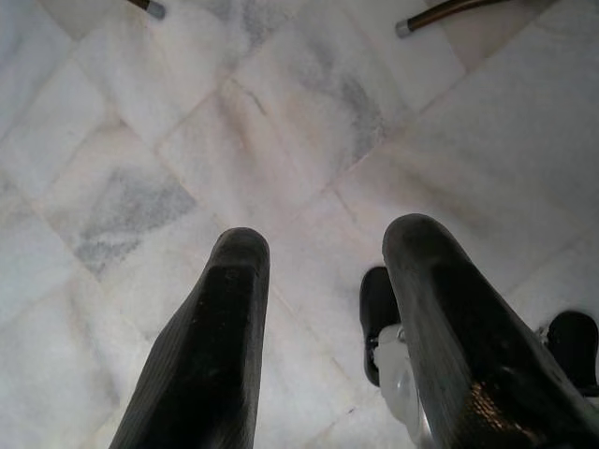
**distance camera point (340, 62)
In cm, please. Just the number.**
67.9

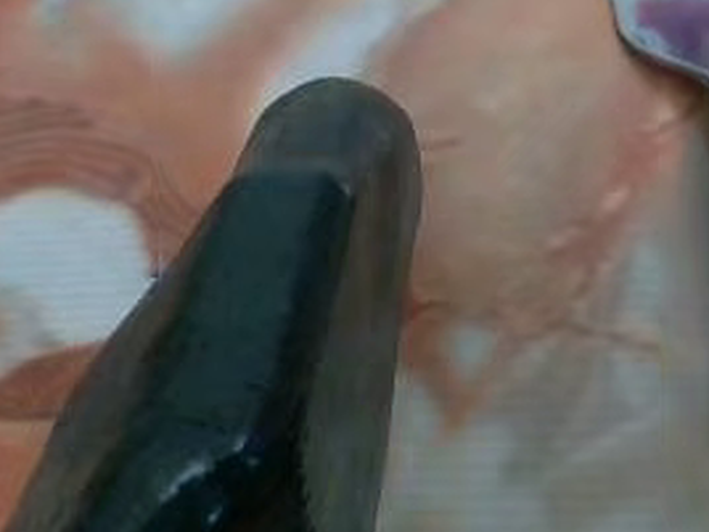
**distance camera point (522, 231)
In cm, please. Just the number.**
11.6

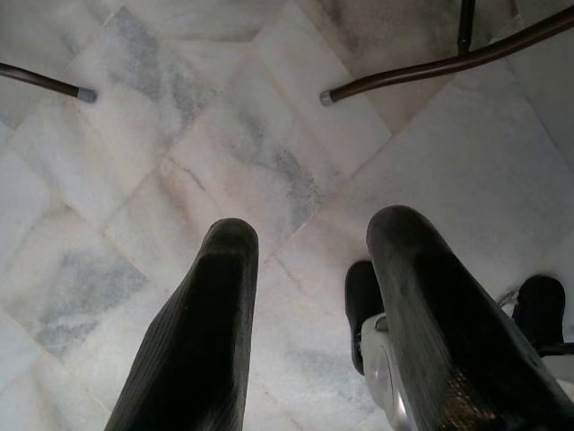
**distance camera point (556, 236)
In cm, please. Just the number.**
62.3

